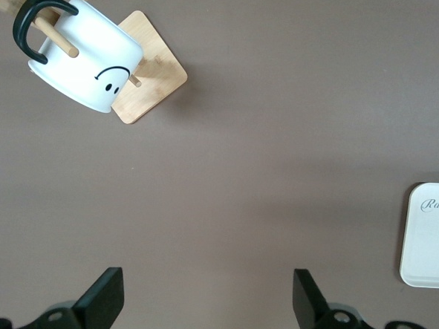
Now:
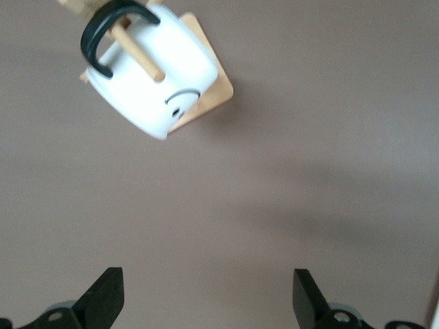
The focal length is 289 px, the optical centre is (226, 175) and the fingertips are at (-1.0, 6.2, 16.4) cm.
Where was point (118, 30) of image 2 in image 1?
[40, 19]
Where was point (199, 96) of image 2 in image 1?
[130, 73]
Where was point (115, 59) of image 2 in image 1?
[48, 47]
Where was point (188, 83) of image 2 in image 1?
[112, 61]
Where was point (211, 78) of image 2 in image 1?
[135, 56]
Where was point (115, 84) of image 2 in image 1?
[52, 68]
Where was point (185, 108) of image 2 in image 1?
[119, 85]
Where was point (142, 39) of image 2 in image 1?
[67, 27]
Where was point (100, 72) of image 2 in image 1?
[36, 60]
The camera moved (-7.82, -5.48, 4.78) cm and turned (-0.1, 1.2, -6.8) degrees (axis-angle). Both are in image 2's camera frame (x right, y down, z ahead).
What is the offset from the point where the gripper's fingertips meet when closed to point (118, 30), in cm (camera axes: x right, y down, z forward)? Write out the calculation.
Match in image 1: (40, 19)
Lens distortion: small
With the camera's turn undone = (40, 19) rotated by (0.1, -1.2, 6.8) degrees = (51, -5)
Parallax in x = 51 - 118 = -67 px
Pixels from centre = 51 - 226 = -175 px
Depth = (focal length × move right - pixels from centre × move ahead) / parallax = (289 × (-7.82) - (-175) × 4.78) / (-67) = (-2259.98 - (-836.5)) / (-67) = -1423.48 / (-67) = 21.2 cm
Right of the camera ≈ -8.0 cm
Down from the camera ≈ -10.8 cm
From the fingertips = (right, down, depth) - fingertips = (-8.0, -10.8, 21.2) - (-1.0, 6.2, 16.4) = (-7.0, -17.0, 4.8) cm
Between the fingers? no
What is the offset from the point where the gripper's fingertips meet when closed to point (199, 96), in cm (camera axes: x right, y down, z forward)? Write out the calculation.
Match in image 1: (130, 73)
Lens distortion: small
With the camera's turn undone = (130, 73) rotated by (0.1, -1.2, 6.8) degrees = (136, 61)
Parallax in x = 136 - 199 = -63 px
Pixels from centre = 136 - 226 = -90 px
Depth = (focal length × move right - pixels from centre × move ahead) / parallax = (289 × (-7.82) - (-90) × 4.78) / (-63) = (-2259.98 - (-430.2)) / (-63) = -1829.78 / (-63) = 29.0 cm
Right of the camera = (x - centre x) × depth / focal length = (199 - 226) × 29.0 / 289 = -2.7 cm
Down from the camera = (y - centre y) × depth / focal length = (96 - 175) × 29.0 / 289 = -7.9 cm
From the fingertips = (right, down, depth) - fingertips = (-2.7, -7.9, 29.0) - (-1.0, 6.2, 16.4) = (-1.7, -14.1, 12.6) cm
Between the fingers? no
